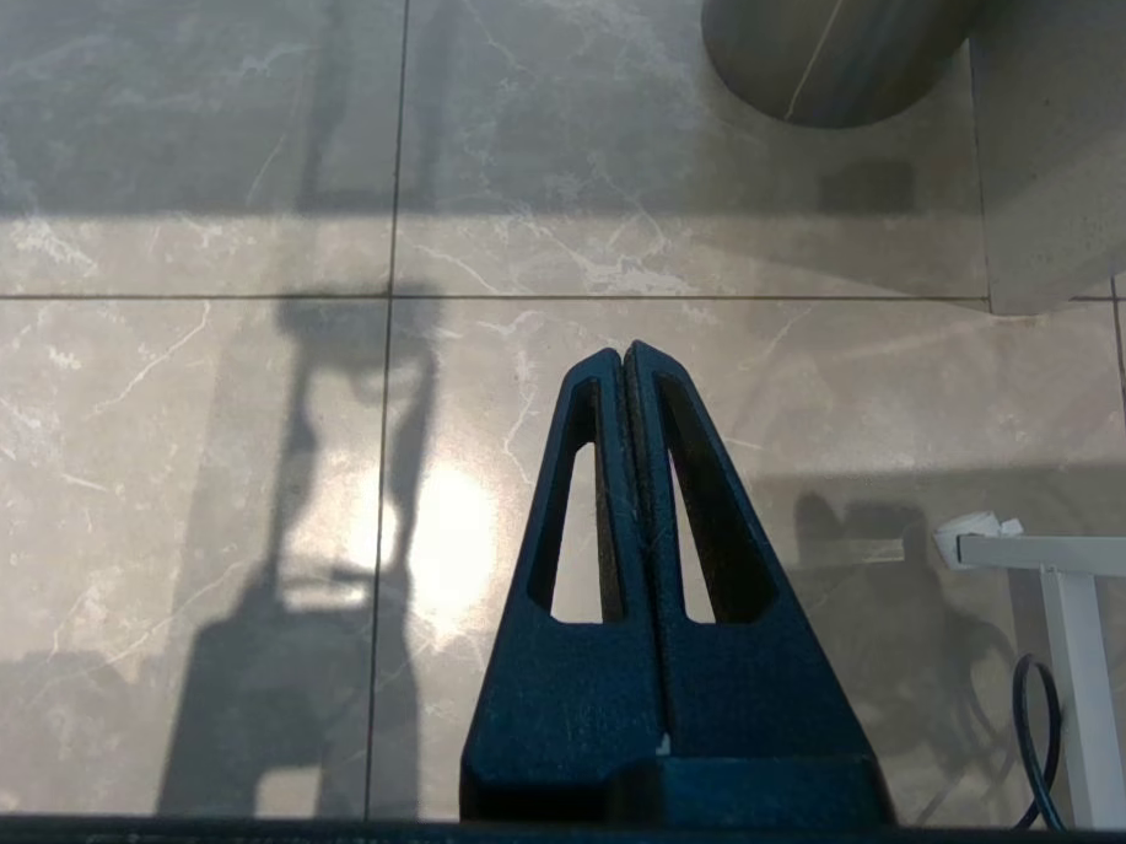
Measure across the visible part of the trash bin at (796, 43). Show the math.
Real size ≈ 19.7 cm
Opposite edges: (705, 43), (960, 43)
Apparent size = 960 − 705 = 255 px
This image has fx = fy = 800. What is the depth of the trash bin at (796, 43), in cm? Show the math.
Distance from the camera = focal length × real size ÷ apparent size = 800 × 19.7 ÷ 255 = 61.8 cm
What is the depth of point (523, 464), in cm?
63.1
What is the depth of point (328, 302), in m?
0.660
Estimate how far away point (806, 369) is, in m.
0.630
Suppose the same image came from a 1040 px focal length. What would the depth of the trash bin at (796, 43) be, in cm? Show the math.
Distance from the camera = focal length × real size ÷ apparent size = 1040 × 19.7 ÷ 255 = 80.3 cm
